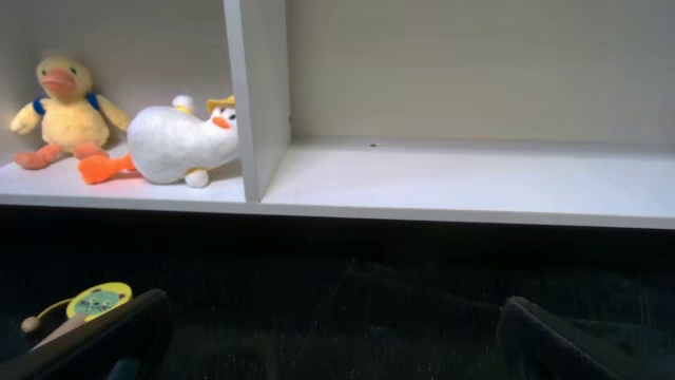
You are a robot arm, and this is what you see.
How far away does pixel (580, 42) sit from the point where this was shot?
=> 429 millimeters
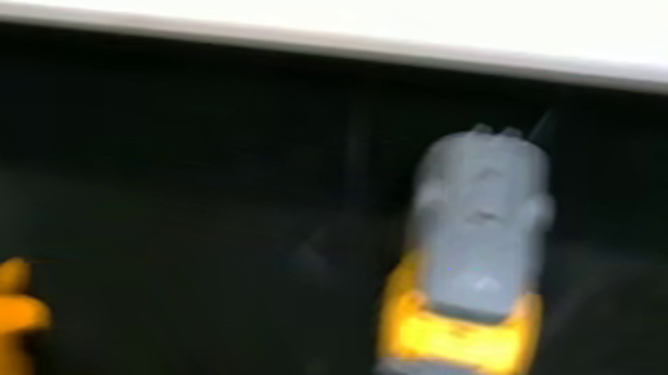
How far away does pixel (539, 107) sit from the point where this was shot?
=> 385 millimeters
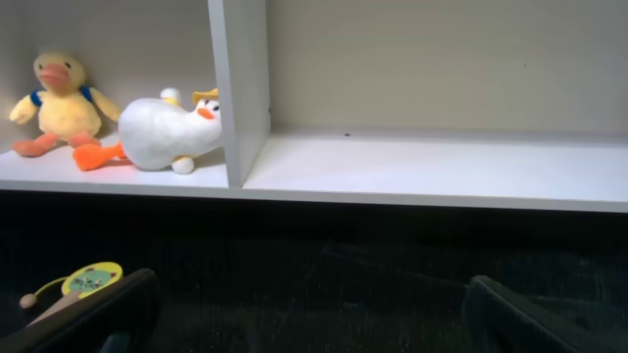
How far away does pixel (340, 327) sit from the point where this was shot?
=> 280 millimeters
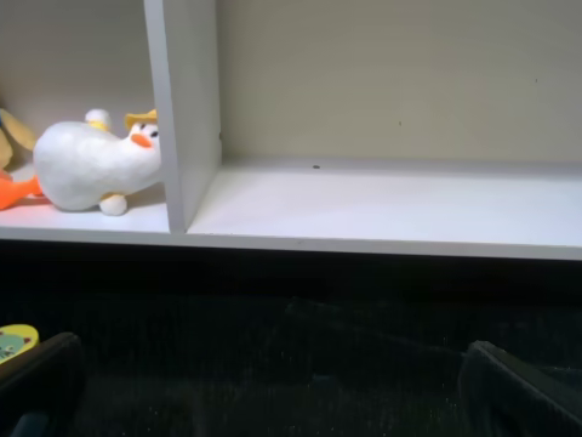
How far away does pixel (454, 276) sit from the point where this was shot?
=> 422 millimeters
